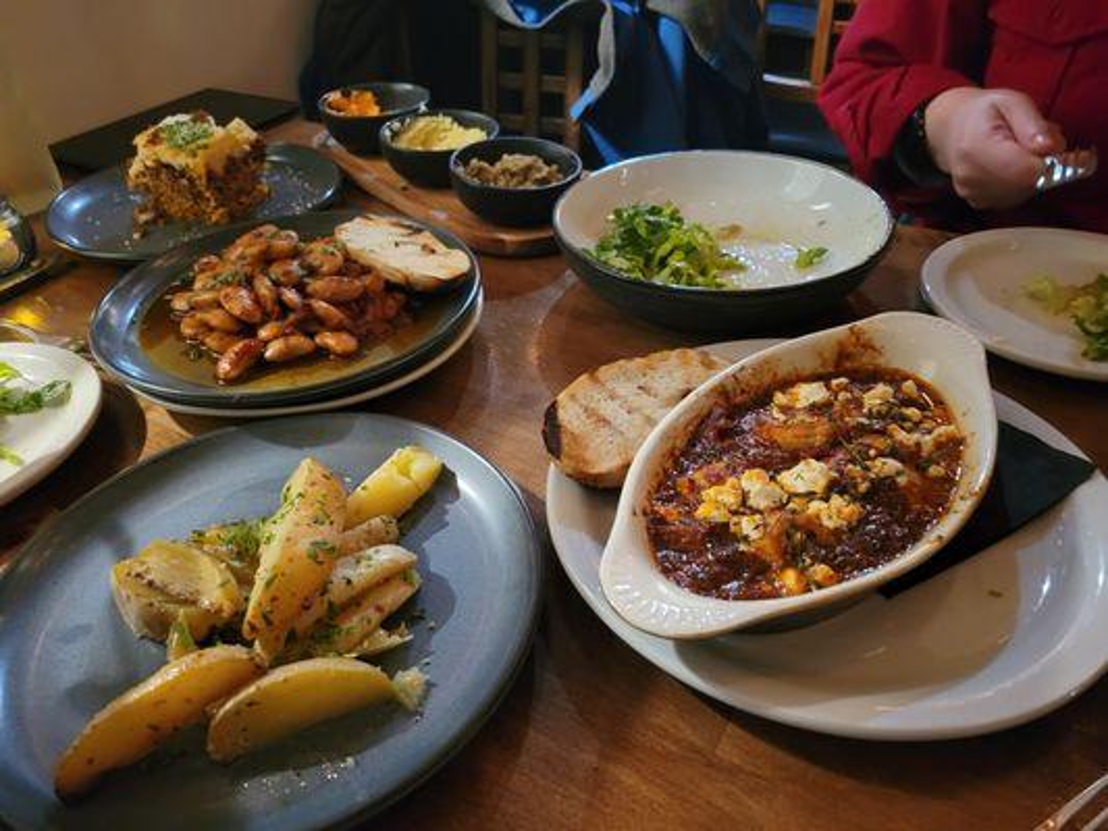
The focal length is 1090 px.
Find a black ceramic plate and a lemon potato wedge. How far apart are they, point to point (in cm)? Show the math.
Black ceramic plate: at (306, 381), depth ≈ 61.4 cm
Lemon potato wedge: at (294, 555), depth ≈ 45.7 cm
Gap across the image ≈ 8.4 cm
Depth gap = 61.4 - 45.7 = 15.7 cm
Total distance = sqrt(gap across the image^2 + depth gap^2) = sqrt(8.4^2 + 15.7^2) = 17.8 cm
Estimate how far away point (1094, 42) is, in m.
0.725
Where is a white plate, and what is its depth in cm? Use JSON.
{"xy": [335, 401], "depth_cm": 60.1}
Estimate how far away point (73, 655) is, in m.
0.461
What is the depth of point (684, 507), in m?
0.483
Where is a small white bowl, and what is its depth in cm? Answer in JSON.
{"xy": [759, 374], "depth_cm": 53.7}
